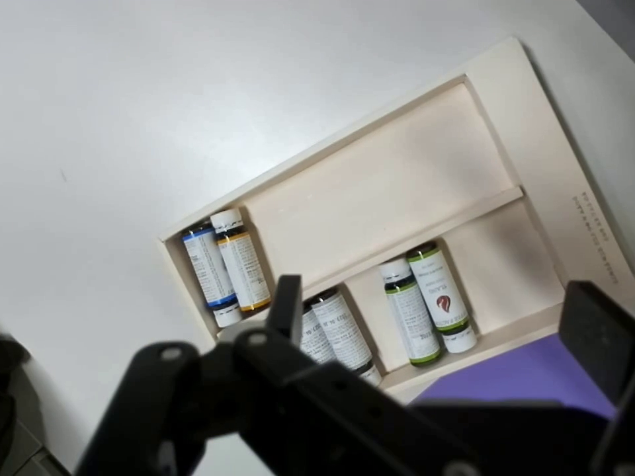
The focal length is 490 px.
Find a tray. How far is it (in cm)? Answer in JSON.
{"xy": [534, 132], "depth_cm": 30.3}
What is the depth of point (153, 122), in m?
0.371
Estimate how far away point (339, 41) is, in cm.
33.9
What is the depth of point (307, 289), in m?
0.351
